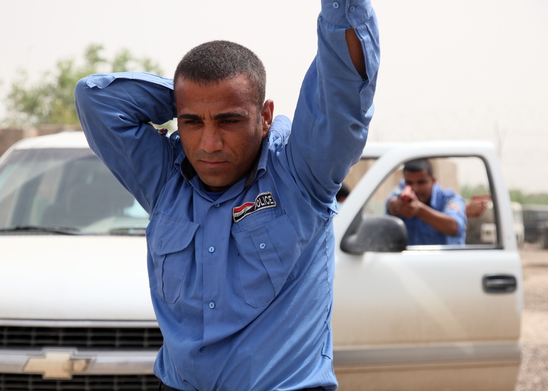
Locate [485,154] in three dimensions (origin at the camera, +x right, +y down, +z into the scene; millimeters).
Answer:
(1313, -257, 8281)

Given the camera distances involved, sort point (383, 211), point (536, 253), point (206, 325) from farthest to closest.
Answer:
point (536, 253) > point (383, 211) > point (206, 325)

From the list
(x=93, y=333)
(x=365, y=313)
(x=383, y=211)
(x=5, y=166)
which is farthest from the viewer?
(x=383, y=211)

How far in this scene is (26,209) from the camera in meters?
8.64

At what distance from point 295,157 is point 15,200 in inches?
220

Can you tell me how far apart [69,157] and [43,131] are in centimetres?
1421

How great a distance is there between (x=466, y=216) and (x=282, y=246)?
6159 mm

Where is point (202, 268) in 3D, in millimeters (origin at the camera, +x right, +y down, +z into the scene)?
(-179, 183, 3330)

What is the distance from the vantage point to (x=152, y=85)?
4.03 meters

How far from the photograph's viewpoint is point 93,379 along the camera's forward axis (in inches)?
235

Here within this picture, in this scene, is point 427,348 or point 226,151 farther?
point 427,348

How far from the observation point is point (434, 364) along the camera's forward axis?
748 centimetres

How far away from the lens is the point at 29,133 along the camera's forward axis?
23687 millimetres

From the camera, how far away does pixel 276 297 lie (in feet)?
11.1

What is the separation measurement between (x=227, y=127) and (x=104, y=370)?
8.72 ft

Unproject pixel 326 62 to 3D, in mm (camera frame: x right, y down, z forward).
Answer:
(121, -304, 3039)

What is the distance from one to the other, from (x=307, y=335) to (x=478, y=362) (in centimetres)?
432

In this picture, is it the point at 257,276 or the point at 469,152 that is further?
the point at 469,152

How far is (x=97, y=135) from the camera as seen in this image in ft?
12.6

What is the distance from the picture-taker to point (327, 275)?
362cm

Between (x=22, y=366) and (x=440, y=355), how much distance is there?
2.62 metres

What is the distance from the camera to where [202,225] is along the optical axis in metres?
3.46

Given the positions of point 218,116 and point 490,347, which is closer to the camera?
point 218,116
